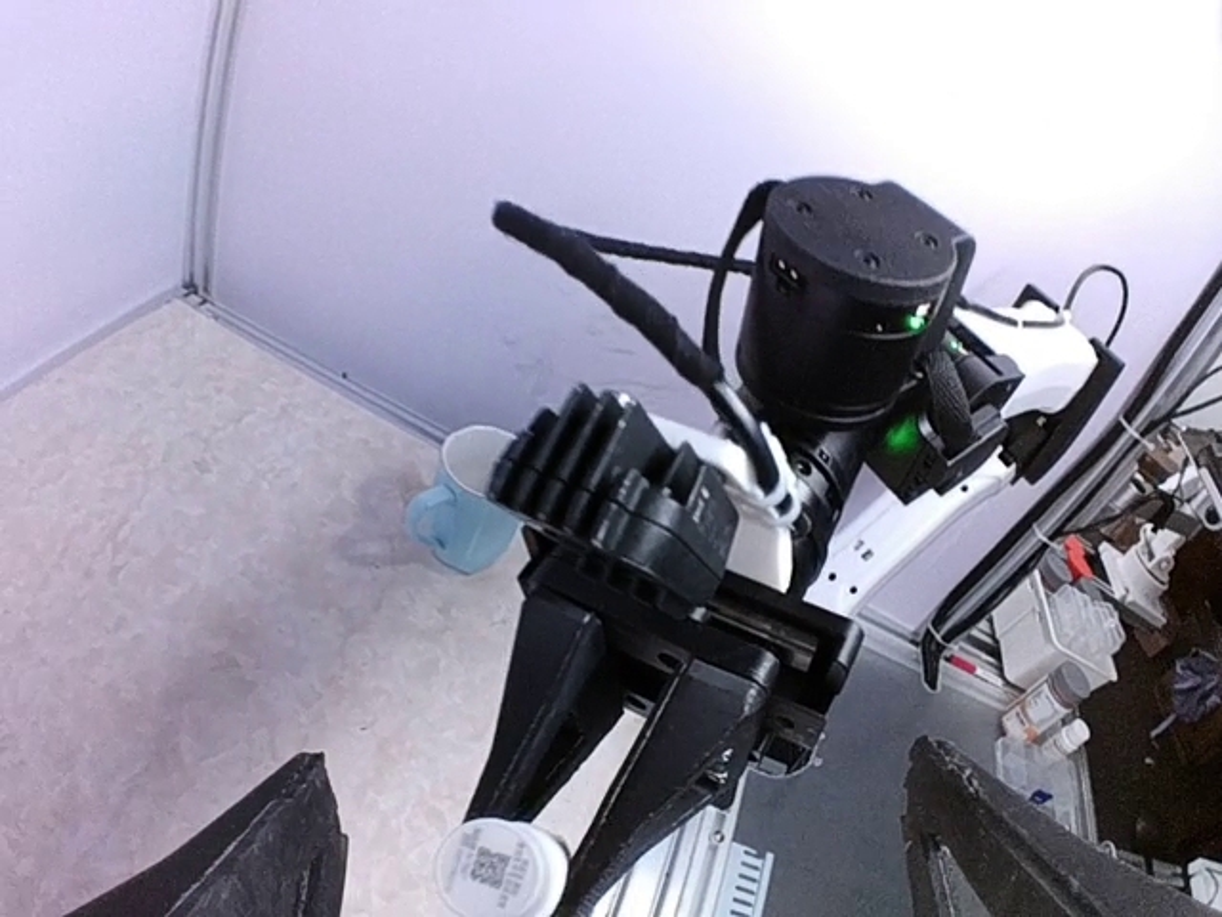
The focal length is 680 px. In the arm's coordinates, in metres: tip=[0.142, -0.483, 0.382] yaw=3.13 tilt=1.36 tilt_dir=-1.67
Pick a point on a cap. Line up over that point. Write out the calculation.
Cap: pixel (499, 868)
Spot straight below the gripper: (531, 875)
Offset right in the image ≈ -0.006 m
Offset up in the image ≈ 0.002 m
Image right, in the arm's axes = (cos(yaw), sin(yaw)) = (cos(3.13), sin(3.13)) = (-1.000, 0.012)
Image up, in the arm's axes = (-sin(yaw), cos(yaw)) = (-0.012, -1.000)
Move = offset right × image right + offset up × image up = -0.006 × (-1.000, 0.012) + 0.002 × (-0.012, -1.000) = (0.006, -0.002) m
Goal = tip + move = (0.142, -0.483) + (0.006, -0.002) = (0.148, -0.485) m
Distance to move = √(0.006² + (-0.002)²) = 0.006 m
Lined up already (within 0.02 m)? 0.006 < 0.02, so yes
